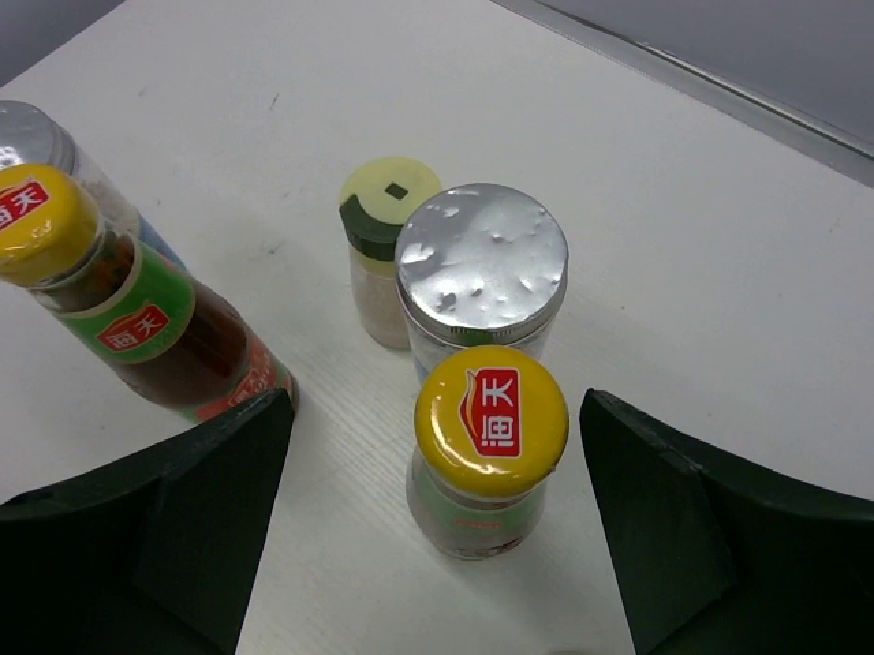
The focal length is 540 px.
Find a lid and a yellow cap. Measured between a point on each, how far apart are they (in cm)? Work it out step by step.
Lid: pixel (493, 419), depth ~ 11.3 cm
Yellow cap: pixel (47, 214), depth ~ 13.8 cm
Difference in the image plane ~ 12.3 cm
Depth difference = 13.8 - 11.3 = 2.5 cm
Straight-line distance = sqrt(difference in the image plane**2 + depth difference**2) = sqrt(12.3**2 + 2.5**2) = 12.6 cm
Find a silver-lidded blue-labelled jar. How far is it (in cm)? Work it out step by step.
Pixel: (481, 253)
Opposite edges: (399, 292), (567, 258)
Apparent size = sqrt((567 - 399)**2 + (292 - 258)**2) = 171 px
Physical size ~ 5.5 cm
Depth = focal length * physical size / apparent size = 540 * 5.5 / 171 = 17.4 cm
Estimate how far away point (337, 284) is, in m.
0.339
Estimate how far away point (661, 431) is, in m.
0.106
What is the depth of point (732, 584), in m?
0.070
